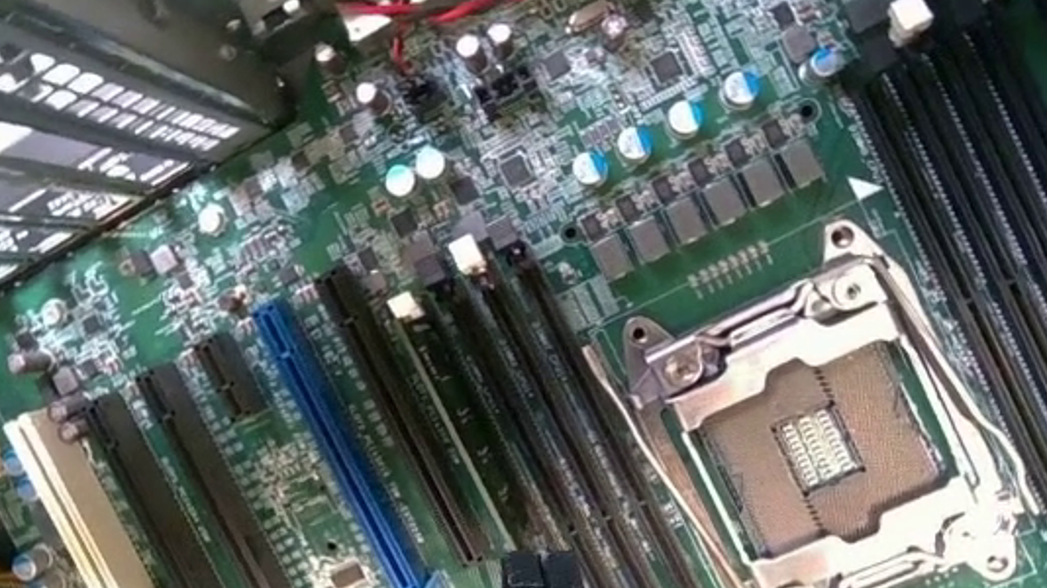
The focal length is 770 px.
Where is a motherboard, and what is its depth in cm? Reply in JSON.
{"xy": [700, 277], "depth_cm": 20.2}
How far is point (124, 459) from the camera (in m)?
0.223
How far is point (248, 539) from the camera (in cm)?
22.5
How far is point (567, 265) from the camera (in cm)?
20.7
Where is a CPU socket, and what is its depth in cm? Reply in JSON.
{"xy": [840, 449], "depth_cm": 20.1}
